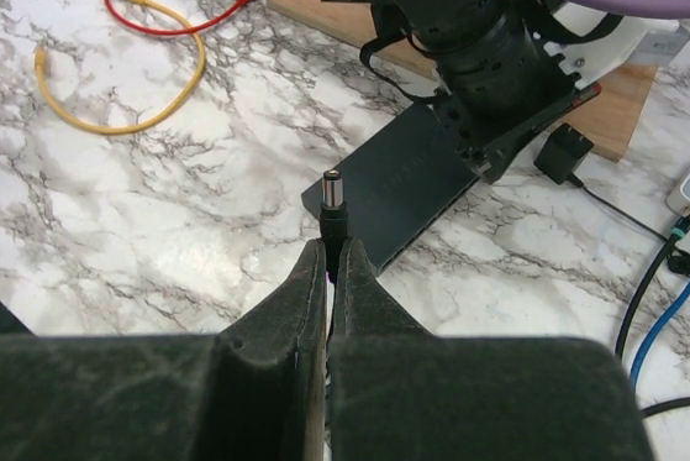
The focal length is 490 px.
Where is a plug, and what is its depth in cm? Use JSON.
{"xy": [567, 147], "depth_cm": 43.9}
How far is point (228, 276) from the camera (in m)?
0.431
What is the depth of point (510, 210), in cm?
46.2
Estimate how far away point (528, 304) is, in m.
0.417
